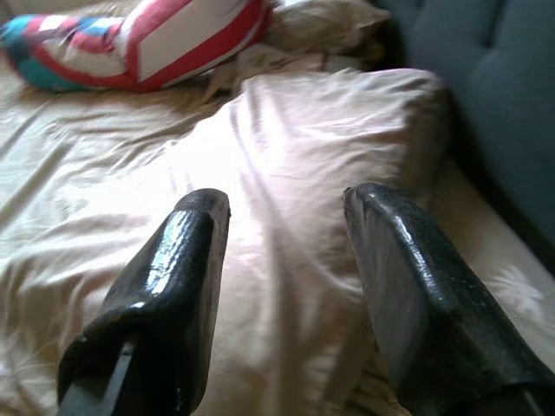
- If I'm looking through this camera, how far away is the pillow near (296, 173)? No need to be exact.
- 35 cm
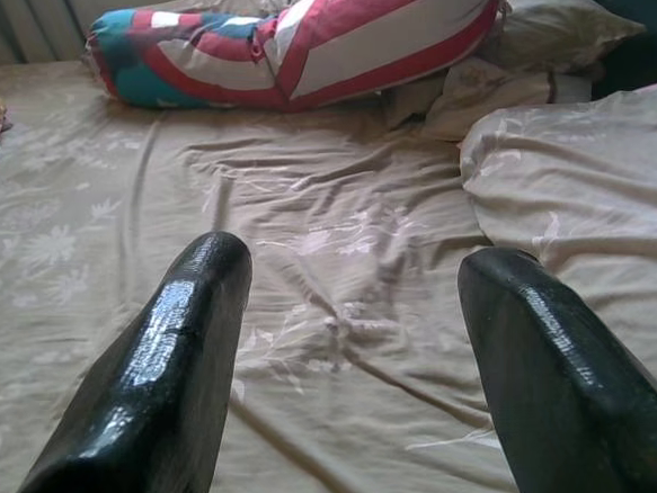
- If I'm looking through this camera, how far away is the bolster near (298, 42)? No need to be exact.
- 76 cm
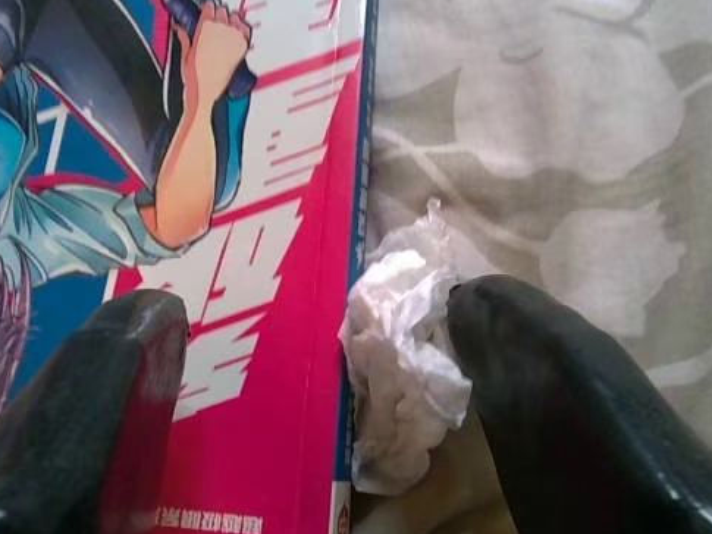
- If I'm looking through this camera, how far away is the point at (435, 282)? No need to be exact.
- 11 cm
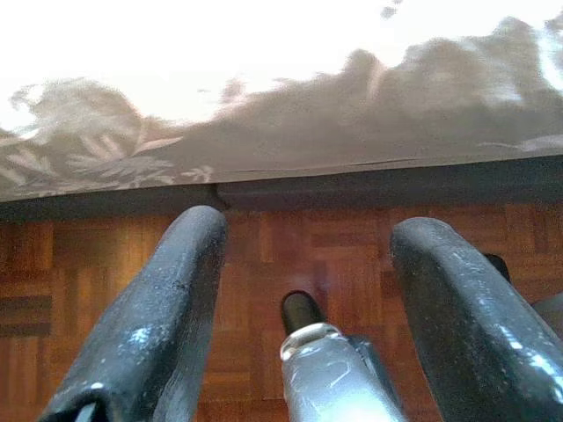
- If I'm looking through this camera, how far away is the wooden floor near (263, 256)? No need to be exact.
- 73 cm
